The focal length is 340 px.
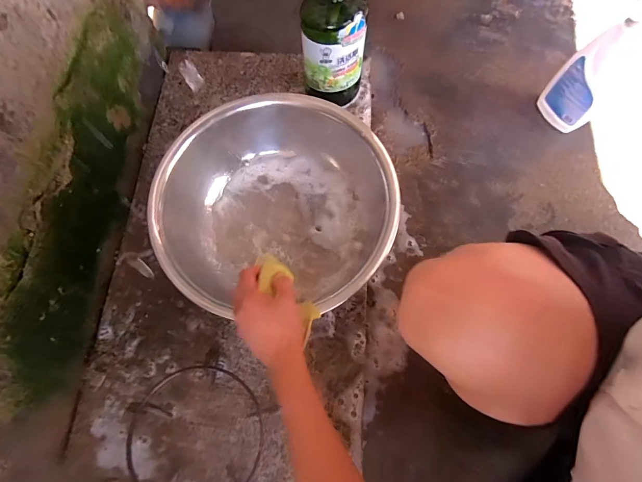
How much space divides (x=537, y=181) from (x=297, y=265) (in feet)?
1.614

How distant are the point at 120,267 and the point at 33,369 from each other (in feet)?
0.627

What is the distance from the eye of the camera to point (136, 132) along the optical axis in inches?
26.22

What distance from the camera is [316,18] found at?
0.534m

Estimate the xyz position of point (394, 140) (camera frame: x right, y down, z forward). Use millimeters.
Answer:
(151, -208, 709)

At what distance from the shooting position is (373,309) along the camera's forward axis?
0.604m

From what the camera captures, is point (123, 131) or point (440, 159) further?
point (440, 159)

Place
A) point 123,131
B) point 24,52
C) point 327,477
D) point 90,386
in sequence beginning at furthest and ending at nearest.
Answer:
point 123,131, point 90,386, point 24,52, point 327,477

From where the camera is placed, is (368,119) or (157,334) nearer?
(157,334)

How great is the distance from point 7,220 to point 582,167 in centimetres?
93.9

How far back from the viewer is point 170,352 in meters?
0.561

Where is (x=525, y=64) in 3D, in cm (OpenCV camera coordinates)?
(44.0, -38.0, 73.9)

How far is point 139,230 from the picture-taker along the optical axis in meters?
0.640

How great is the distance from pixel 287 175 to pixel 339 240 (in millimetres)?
162

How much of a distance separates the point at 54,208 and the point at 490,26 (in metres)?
0.914

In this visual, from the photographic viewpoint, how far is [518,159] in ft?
2.229

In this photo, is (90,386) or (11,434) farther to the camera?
(90,386)

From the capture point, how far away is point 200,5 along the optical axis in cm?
84.0

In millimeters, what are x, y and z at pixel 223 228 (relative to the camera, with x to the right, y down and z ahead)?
(-172, -22, 607)

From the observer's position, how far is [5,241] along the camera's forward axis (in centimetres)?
42.6

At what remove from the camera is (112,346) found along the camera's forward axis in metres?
0.564

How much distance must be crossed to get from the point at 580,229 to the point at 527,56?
15.68 inches

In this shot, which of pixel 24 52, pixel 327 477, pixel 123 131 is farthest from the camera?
pixel 123 131
